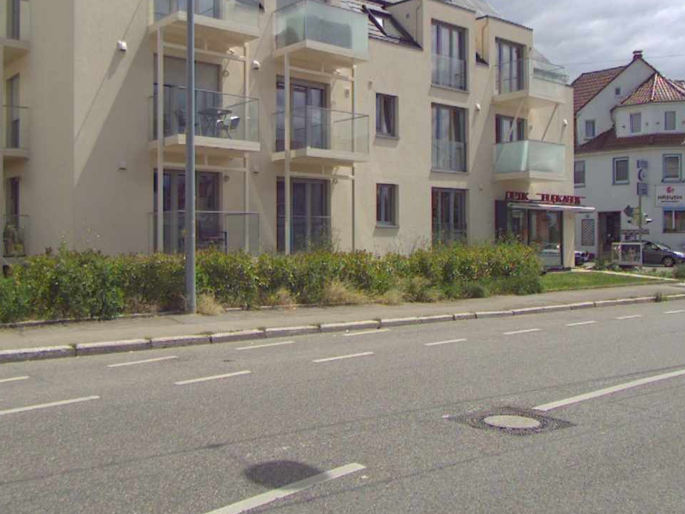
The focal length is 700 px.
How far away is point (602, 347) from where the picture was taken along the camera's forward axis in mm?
10012

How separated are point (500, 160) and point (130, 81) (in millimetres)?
14483

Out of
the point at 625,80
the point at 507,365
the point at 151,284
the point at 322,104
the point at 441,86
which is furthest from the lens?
the point at 625,80

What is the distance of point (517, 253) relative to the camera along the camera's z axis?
19935mm

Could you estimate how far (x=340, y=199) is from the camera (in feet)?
69.6

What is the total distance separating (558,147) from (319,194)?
10.6m

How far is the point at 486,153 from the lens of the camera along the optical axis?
85.8 ft

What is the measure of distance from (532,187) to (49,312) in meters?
21.3

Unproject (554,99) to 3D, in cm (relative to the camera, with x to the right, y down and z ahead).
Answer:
(853, -615, 2927)

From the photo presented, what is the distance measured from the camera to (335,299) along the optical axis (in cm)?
1490

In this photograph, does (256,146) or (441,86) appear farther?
(441,86)

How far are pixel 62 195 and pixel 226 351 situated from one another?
859 cm

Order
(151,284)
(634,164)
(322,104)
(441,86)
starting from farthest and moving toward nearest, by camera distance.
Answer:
(634,164), (441,86), (322,104), (151,284)

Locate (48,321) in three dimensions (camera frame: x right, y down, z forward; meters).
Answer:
(-4.59, 0.98, 10.55)

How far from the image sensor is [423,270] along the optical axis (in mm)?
17128

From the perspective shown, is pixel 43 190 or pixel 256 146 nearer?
pixel 43 190

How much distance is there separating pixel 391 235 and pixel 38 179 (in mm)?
11032

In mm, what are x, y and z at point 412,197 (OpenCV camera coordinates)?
(2242, -1885, 23427)

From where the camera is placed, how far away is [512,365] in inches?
327

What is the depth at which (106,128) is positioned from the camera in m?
16.0

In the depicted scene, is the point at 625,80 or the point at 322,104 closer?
the point at 322,104

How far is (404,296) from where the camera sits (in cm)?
1619

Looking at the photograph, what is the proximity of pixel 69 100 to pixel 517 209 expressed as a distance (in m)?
21.6
